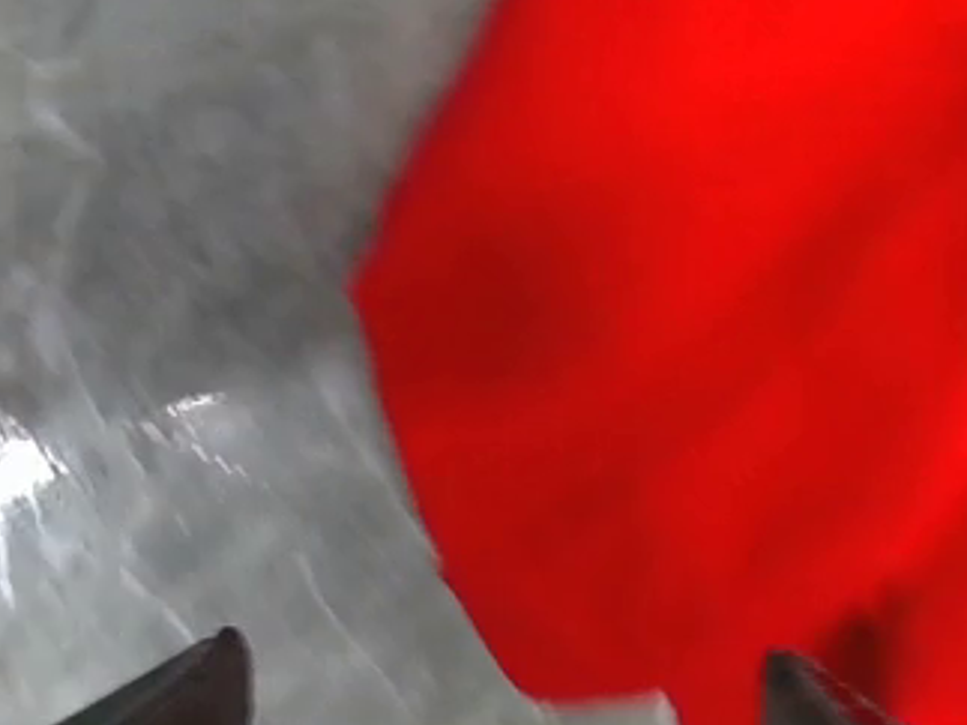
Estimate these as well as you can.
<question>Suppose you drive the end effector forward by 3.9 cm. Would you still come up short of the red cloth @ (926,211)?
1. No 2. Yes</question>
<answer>2. Yes</answer>
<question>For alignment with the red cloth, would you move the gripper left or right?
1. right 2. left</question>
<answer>1. right</answer>
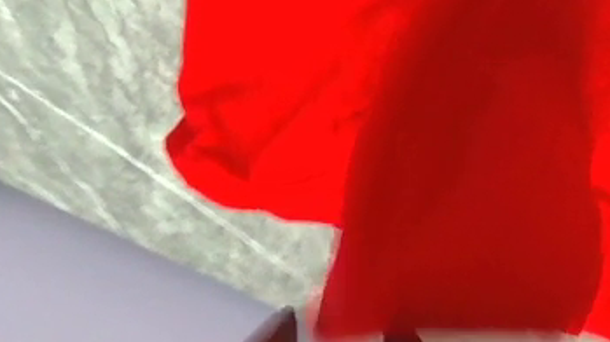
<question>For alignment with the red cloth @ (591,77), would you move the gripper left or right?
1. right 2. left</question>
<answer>1. right</answer>
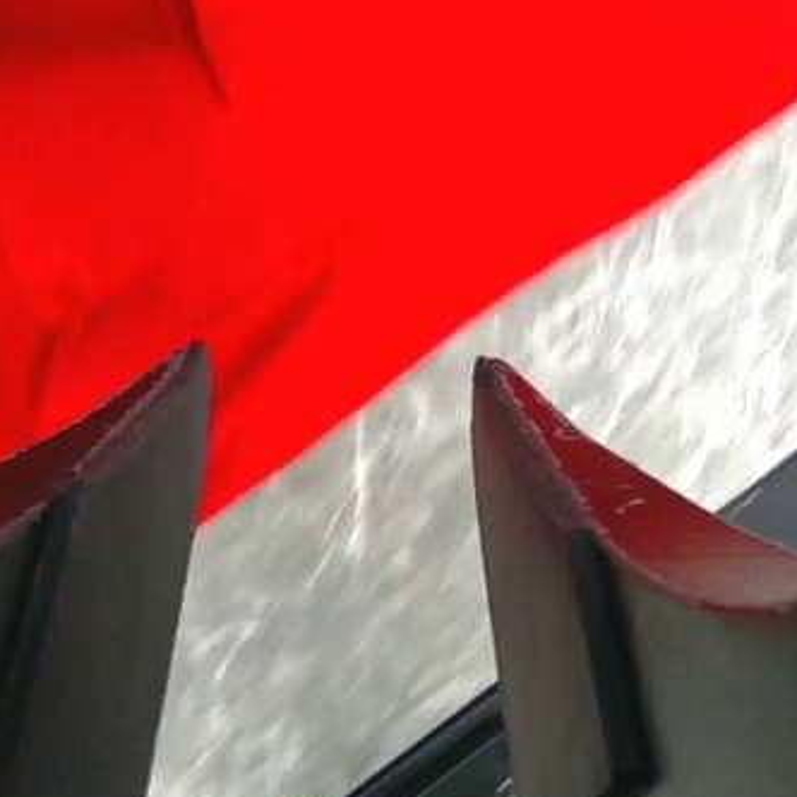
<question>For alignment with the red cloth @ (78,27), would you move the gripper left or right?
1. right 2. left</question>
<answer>2. left</answer>
